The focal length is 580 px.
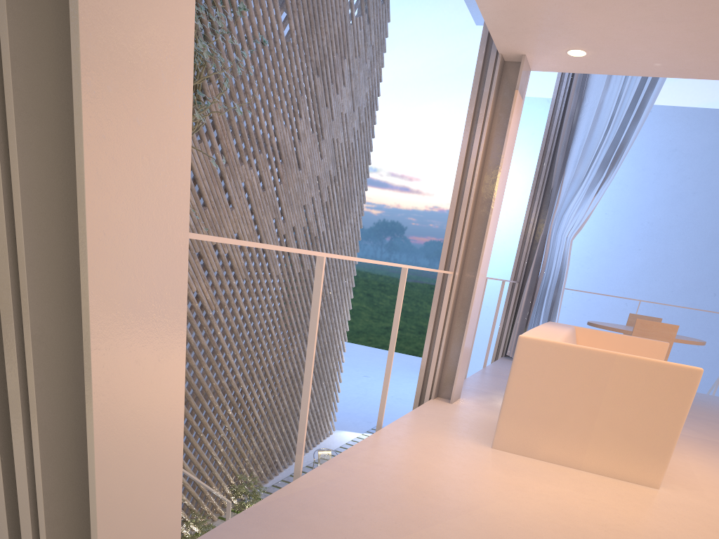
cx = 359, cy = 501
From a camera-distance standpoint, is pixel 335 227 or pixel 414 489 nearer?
pixel 414 489

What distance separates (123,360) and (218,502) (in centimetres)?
371

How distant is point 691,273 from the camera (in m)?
8.58

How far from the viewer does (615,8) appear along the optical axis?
1486 mm

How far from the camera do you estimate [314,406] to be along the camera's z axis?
578 centimetres

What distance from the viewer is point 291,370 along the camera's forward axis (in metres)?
4.87

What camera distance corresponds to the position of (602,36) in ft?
5.45

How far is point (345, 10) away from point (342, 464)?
4.45 m

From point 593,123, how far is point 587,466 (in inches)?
109

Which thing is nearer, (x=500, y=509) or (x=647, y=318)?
(x=500, y=509)

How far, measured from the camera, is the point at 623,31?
161 centimetres

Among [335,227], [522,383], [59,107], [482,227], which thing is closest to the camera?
[59,107]

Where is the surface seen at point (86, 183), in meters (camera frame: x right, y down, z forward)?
(-0.24, -0.28, 0.52)

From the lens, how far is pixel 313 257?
15.5 ft

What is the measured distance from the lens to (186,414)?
135 inches

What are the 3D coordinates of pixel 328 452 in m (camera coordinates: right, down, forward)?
(-0.26, -0.42, 4.87)

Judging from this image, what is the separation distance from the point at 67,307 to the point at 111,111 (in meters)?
0.20

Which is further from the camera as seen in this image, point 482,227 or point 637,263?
point 637,263

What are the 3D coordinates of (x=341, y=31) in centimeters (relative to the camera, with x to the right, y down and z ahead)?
(-13, -344, 422)

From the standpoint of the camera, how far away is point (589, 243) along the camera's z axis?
29.4 feet

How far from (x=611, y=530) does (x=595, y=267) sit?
9.09 metres

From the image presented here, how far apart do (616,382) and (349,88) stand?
4318mm

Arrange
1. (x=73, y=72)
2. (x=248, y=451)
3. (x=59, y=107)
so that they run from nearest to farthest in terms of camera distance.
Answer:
(x=73, y=72) < (x=59, y=107) < (x=248, y=451)
